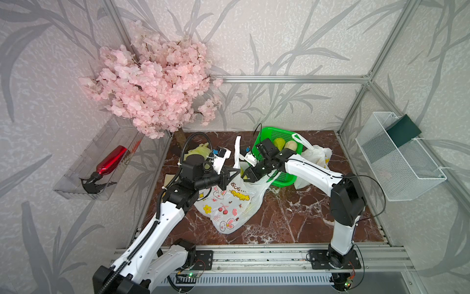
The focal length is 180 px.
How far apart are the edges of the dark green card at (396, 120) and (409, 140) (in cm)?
9.7
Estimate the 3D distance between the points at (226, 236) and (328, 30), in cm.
103.9
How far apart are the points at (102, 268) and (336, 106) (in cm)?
125.6
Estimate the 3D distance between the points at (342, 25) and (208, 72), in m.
0.660
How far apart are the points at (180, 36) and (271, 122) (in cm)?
70.4
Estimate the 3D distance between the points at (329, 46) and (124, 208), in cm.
123.3
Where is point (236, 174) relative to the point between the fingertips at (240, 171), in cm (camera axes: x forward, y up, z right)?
-1.3, -1.0, -1.7
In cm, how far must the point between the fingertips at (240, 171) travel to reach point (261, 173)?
9.9
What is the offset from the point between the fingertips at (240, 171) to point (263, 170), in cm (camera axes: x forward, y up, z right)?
3.6, 0.1, 9.3
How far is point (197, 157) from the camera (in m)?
0.572
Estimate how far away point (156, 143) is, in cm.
112.9
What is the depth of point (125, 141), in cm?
76.4
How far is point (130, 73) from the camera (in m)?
0.544
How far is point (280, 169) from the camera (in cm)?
64.9
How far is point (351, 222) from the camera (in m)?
0.491
